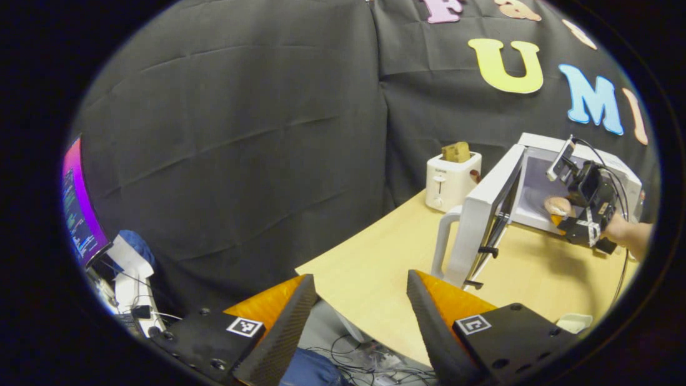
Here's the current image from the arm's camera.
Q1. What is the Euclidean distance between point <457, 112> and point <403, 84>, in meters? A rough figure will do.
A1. About 0.32 m.

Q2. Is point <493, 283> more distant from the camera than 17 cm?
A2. Yes.

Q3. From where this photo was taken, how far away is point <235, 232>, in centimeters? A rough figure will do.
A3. About 68 cm.

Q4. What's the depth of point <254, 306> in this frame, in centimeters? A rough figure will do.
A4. About 9 cm.

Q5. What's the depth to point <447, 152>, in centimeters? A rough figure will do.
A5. About 58 cm.

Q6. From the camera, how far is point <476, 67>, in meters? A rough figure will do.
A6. About 0.56 m.

